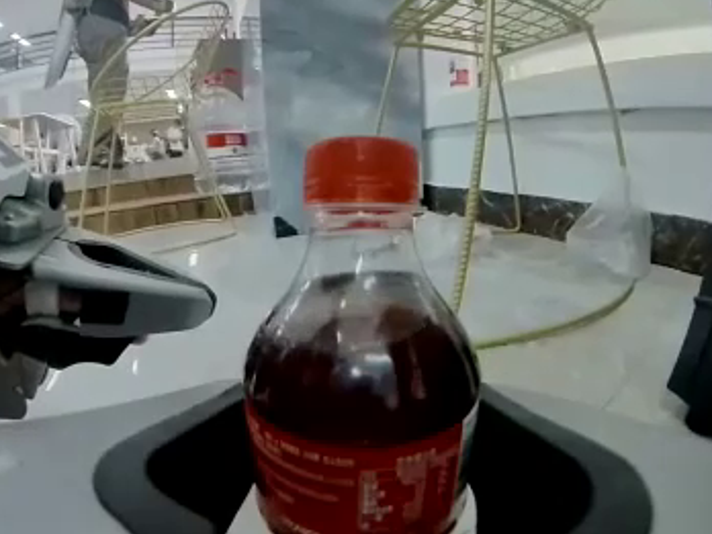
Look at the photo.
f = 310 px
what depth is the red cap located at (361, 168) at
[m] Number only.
0.078
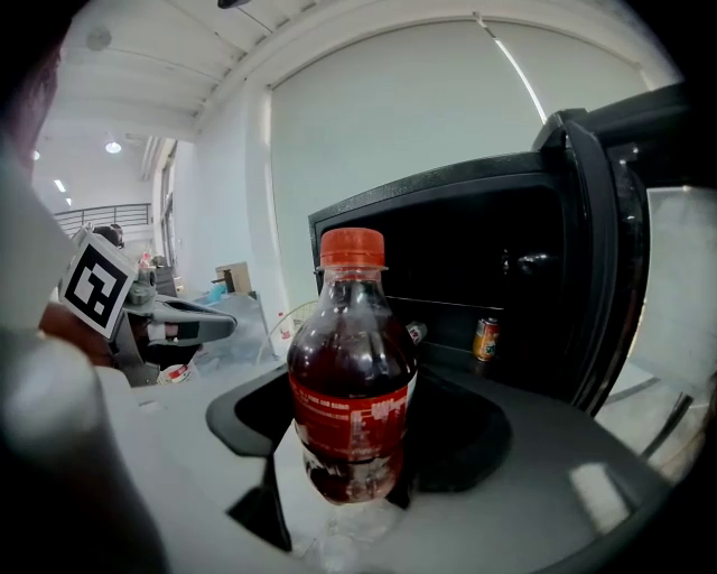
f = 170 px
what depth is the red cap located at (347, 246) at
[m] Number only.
0.067
